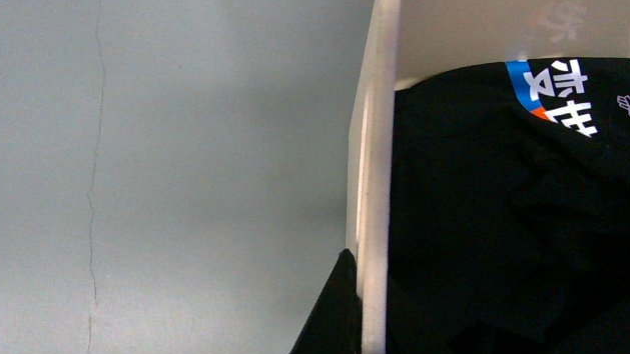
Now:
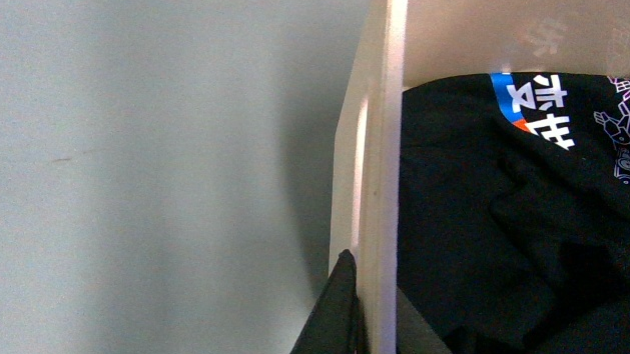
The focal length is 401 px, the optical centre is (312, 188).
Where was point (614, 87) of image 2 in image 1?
out of view
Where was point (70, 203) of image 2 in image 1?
[22, 163]
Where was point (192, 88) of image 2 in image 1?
[162, 25]
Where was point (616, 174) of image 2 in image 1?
out of view
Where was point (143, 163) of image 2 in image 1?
[107, 115]
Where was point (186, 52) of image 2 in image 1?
out of view
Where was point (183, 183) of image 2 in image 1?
[154, 138]
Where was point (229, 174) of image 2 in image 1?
[208, 126]
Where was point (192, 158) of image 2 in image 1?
[164, 108]
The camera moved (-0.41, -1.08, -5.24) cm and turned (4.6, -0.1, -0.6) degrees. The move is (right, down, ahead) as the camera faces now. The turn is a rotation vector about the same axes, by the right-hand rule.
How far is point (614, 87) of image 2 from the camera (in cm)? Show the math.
Match in image 1: out of view, so can't triangulate
Depth ≈ 26.5 cm
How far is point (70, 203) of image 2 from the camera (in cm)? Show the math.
Match in image 1: (22, 163)
Lens distortion: small
With the camera's turn undone = (22, 163) rotated by (-4.6, 0.1, 0.6) degrees = (24, 192)
Disparity in x = 24 − 70 = -46 px
Pixels from centre = 24 − 312 = -288 px
Depth = (focal length × move right − pixels from centre × move ahead) / disparity = (401 × (-0.41) − (-288) × (-5.24)) / (-46) = (-164.41 − 1509.12) / (-46) = -1673.53 / (-46) = 36.4 cm
